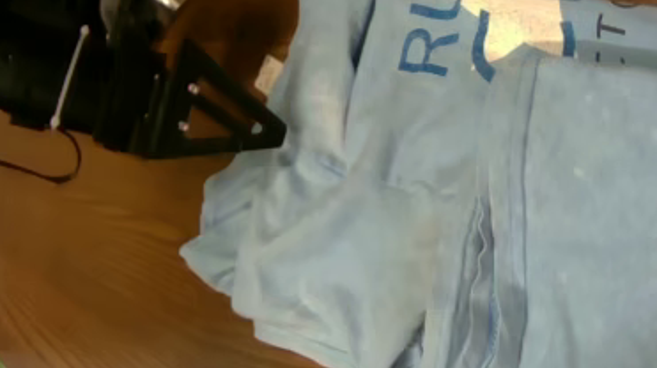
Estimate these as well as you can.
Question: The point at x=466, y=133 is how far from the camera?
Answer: About 29.4 cm

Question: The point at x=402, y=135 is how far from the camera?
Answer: About 31.6 cm

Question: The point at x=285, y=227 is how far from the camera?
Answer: About 36.6 cm

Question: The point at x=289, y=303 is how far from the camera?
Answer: About 37.2 cm

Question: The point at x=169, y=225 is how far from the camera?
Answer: About 52.0 cm

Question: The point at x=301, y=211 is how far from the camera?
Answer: About 36.1 cm

